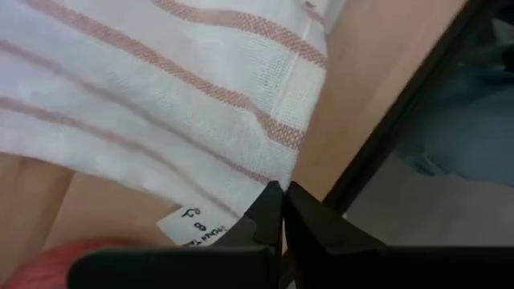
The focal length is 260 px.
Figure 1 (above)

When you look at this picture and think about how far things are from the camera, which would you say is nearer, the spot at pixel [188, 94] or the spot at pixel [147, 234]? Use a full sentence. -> Between the spot at pixel [188, 94] and the spot at pixel [147, 234], the one closer to the camera is the spot at pixel [188, 94].
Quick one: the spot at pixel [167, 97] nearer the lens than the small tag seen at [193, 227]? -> Yes.
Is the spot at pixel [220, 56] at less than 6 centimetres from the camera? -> No.
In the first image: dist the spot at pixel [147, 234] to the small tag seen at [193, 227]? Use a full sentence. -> The direct distance between the spot at pixel [147, 234] and the small tag seen at [193, 227] works out to 3.5 centimetres.
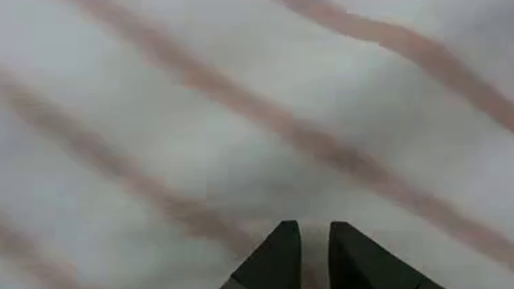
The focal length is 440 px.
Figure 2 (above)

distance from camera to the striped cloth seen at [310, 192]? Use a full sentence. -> The distance between the camera and the striped cloth seen at [310, 192] comes out to 11.2 centimetres.
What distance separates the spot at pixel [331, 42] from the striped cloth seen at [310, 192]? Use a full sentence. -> The Euclidean distance from the spot at pixel [331, 42] to the striped cloth seen at [310, 192] measures 4.0 centimetres.
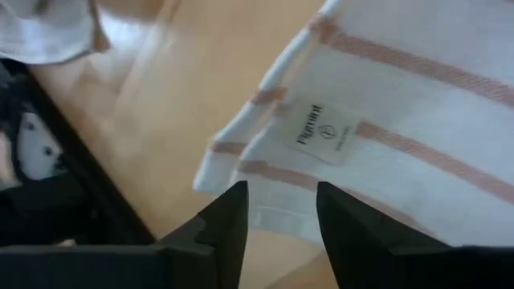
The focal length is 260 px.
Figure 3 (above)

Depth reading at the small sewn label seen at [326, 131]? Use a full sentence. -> The estimated depth of the small sewn label seen at [326, 131] from the camera is 13.5 centimetres.
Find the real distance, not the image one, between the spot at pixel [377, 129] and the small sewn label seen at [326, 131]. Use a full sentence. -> The spot at pixel [377, 129] and the small sewn label seen at [326, 131] sit about 2.5 centimetres from each other.
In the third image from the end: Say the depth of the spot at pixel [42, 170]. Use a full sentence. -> The image puts the spot at pixel [42, 170] at a depth of 16.0 centimetres.
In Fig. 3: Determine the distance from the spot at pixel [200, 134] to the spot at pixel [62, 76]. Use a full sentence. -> The distance from the spot at pixel [200, 134] to the spot at pixel [62, 76] is 16.2 centimetres.
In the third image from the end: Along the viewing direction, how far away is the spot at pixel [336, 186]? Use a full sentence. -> Along the camera's viewing axis, the spot at pixel [336, 186] is 18.4 centimetres out.
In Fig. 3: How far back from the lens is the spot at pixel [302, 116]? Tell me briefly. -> The depth of the spot at pixel [302, 116] is 13.7 centimetres.
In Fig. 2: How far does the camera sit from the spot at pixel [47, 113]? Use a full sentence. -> The depth at the spot at pixel [47, 113] is 11.8 centimetres.
